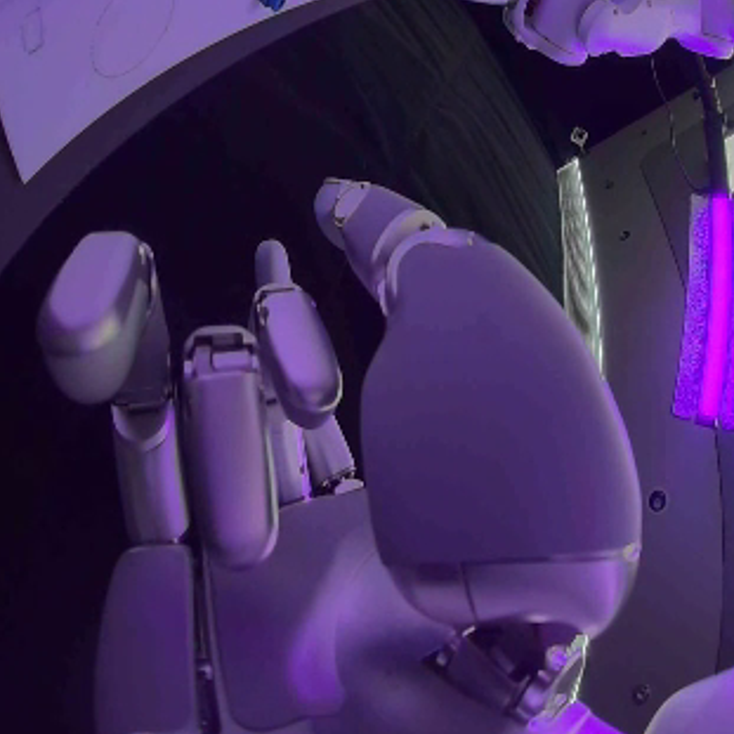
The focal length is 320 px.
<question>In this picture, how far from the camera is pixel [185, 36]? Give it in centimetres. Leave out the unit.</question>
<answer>16</answer>
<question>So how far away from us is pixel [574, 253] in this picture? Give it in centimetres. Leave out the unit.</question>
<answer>249</answer>
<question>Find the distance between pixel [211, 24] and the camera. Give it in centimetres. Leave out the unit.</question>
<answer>18</answer>
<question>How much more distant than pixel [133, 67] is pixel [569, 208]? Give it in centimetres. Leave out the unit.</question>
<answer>253</answer>
